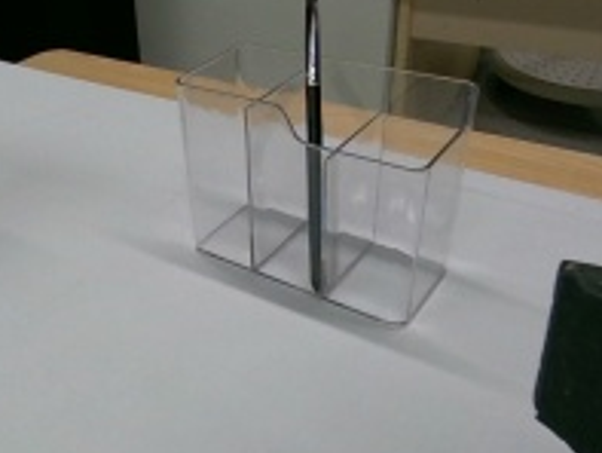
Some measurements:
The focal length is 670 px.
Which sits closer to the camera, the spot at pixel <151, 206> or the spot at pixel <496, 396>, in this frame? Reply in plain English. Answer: Checking the spot at pixel <151, 206> against the spot at pixel <496, 396>, the one with less depth is the spot at pixel <496, 396>.
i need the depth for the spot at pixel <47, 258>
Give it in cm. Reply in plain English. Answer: The spot at pixel <47, 258> lies at roughly 36.8 cm from the camera.
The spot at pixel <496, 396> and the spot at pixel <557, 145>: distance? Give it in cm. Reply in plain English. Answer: The spot at pixel <496, 396> and the spot at pixel <557, 145> sit about 164.2 cm from each other.
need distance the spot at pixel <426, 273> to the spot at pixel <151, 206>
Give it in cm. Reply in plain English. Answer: The distance from the spot at pixel <426, 273> to the spot at pixel <151, 206> is 18.2 cm.
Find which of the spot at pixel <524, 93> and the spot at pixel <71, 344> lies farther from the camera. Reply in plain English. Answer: Measured from the camera, the farther of the spot at pixel <524, 93> and the spot at pixel <71, 344> is the spot at pixel <524, 93>.
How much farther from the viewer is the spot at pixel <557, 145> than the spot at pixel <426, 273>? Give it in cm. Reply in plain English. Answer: Along the viewing axis, the spot at pixel <557, 145> lies beyond the spot at pixel <426, 273> by 149.0 cm.
